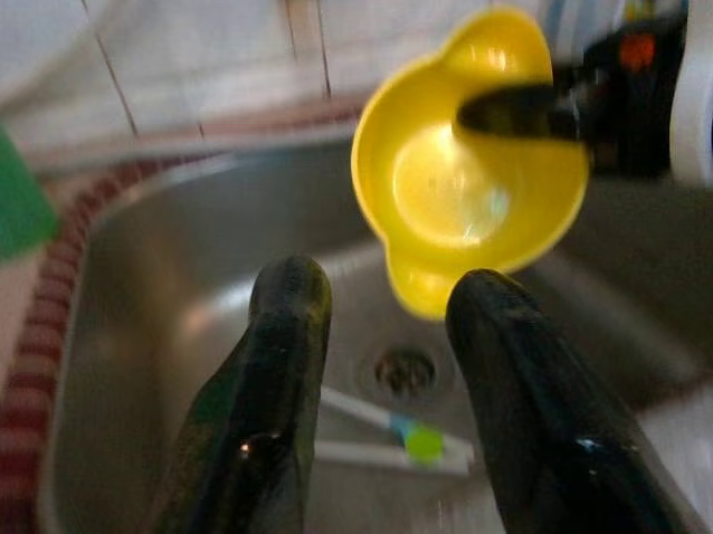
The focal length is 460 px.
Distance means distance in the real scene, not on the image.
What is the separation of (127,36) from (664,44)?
37.8cm

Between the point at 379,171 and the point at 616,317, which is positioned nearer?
the point at 379,171

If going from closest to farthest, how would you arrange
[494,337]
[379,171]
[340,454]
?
[494,337], [379,171], [340,454]

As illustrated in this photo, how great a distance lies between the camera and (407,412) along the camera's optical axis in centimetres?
34.7

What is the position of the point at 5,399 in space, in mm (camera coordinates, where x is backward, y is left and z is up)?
(-182, 142, -53)

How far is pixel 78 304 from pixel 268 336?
0.714 feet

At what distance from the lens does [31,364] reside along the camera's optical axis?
7.78 inches

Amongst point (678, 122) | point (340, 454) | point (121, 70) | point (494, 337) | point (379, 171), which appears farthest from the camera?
point (121, 70)

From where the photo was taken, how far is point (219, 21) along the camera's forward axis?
385 millimetres

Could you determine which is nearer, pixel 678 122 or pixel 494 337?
pixel 494 337

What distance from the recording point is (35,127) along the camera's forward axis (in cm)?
37.4

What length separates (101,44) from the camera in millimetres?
361

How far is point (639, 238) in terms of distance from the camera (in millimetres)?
360

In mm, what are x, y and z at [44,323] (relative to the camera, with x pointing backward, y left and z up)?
(-219, 152, -28)

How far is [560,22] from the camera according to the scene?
396 millimetres

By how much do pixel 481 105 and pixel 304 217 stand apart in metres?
0.22

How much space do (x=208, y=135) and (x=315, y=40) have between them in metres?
0.14

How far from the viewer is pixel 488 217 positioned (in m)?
0.26

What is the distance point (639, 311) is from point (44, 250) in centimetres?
43.6

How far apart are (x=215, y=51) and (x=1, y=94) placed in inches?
6.58

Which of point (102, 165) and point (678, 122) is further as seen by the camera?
point (102, 165)

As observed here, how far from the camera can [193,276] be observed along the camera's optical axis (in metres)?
0.39

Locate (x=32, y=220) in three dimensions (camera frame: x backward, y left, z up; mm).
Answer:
(-261, 188, 27)
